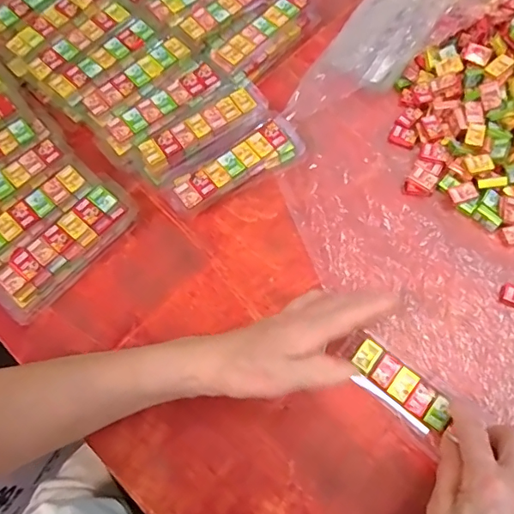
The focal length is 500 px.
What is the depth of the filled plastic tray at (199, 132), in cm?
49.7
